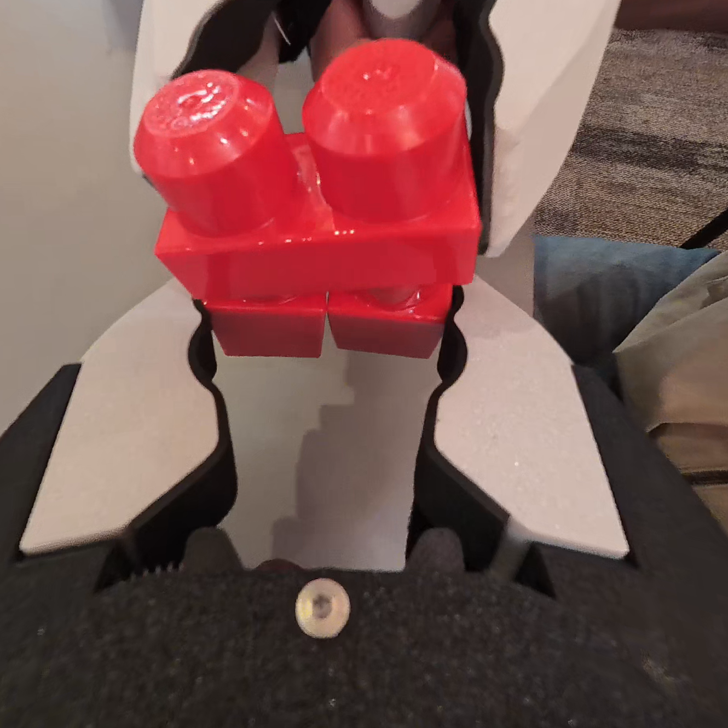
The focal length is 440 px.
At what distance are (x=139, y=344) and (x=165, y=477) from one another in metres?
0.036

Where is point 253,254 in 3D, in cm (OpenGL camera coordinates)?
(-2.3, 2.2, -8.4)

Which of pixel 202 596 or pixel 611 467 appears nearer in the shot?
pixel 202 596

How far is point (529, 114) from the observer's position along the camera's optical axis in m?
0.073

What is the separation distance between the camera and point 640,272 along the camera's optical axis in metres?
0.429

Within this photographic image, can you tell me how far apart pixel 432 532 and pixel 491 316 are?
0.056 metres

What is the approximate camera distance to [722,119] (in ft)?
4.244

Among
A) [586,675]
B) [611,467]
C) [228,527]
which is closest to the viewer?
[586,675]

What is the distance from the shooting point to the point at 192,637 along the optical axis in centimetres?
5.0

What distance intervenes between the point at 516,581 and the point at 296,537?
0.482ft

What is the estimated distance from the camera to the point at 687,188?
1.201 metres

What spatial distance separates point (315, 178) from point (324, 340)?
151 mm

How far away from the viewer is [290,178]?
0.079 m

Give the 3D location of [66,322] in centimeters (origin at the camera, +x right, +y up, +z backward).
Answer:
(-16.3, 2.4, -22.5)

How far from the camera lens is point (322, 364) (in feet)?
0.744

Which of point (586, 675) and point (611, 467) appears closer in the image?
point (586, 675)

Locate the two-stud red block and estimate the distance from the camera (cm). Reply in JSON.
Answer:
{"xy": [316, 225], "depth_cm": 8.0}

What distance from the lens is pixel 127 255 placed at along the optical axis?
23.9cm
